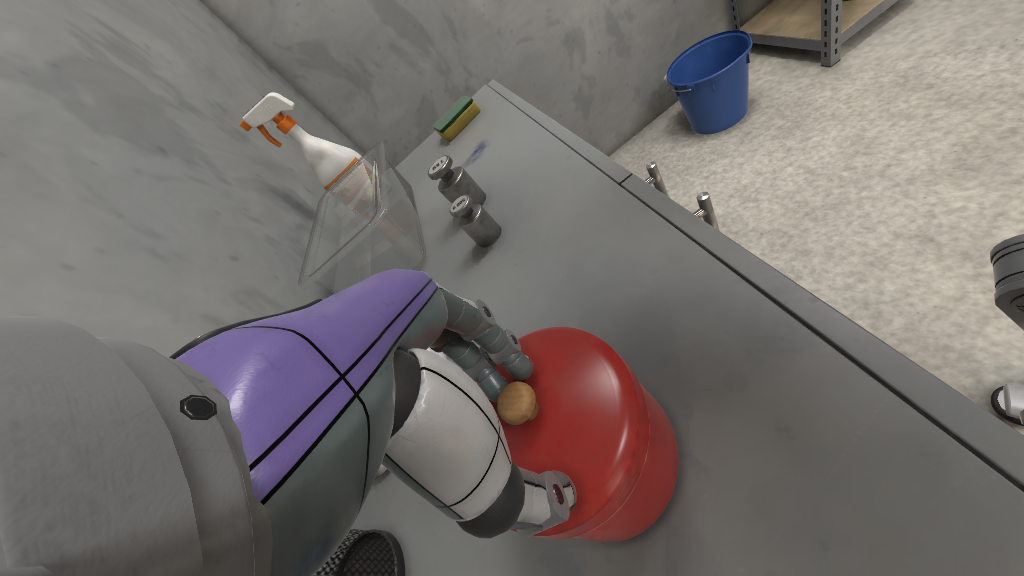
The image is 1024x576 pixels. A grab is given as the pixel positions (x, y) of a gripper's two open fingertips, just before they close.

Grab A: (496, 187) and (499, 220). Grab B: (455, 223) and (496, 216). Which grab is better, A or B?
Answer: B

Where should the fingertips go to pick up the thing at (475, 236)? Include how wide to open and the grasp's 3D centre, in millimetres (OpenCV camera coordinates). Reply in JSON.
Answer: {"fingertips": [[458, 237], [491, 204]], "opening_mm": 58, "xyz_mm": [-47, -84, 452]}

